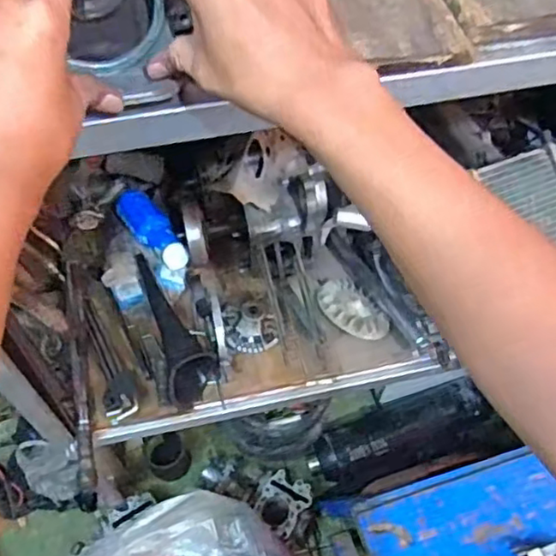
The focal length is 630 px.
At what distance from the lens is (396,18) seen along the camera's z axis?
1.609 feet

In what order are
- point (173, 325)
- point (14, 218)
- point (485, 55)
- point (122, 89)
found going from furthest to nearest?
point (173, 325), point (485, 55), point (122, 89), point (14, 218)

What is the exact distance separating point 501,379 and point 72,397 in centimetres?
74.4

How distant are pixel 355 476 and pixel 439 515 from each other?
1.405 ft

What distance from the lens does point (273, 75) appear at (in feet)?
1.150

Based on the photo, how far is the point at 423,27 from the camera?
0.485m

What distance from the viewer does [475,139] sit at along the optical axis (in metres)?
0.985

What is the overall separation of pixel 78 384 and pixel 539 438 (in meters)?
0.763

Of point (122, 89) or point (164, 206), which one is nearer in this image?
point (122, 89)

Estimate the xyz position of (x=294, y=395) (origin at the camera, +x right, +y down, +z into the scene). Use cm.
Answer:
(2.5, 18.9, 97.6)

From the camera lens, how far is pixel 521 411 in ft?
0.990

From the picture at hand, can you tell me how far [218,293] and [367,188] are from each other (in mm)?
726

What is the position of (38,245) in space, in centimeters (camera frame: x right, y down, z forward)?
(-39.9, -4.9, 104.7)

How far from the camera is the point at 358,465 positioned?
127.5 centimetres

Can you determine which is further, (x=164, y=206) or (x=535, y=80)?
(x=164, y=206)

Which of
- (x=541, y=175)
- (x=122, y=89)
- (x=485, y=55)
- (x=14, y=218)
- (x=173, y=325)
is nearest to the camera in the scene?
(x=14, y=218)

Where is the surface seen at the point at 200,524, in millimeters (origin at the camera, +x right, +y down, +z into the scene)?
(-138, 438, 1066)

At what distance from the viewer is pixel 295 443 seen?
1295 mm

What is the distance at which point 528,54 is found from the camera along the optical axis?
504 millimetres

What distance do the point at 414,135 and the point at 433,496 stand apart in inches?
26.86

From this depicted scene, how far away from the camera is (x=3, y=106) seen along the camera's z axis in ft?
1.028

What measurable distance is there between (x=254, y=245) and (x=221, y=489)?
590 mm

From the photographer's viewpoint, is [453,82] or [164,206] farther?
[164,206]
